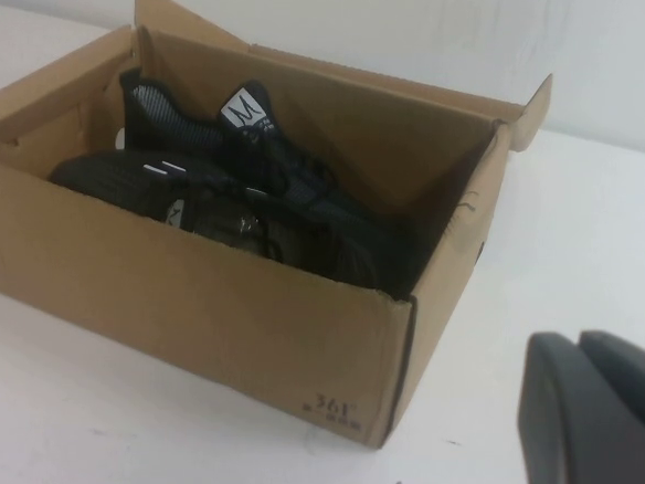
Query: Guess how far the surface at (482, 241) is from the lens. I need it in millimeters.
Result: The surface at (482, 241) sits about 507mm away.
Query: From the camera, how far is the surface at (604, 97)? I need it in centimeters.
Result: It's roughly 67.8cm from the lens.
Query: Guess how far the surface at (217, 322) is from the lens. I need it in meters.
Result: Depth: 0.386m.
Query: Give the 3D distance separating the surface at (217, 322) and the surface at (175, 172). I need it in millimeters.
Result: I get 119mm.
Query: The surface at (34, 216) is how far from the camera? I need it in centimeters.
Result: It's 39.9cm away.
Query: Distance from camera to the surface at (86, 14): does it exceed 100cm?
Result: no
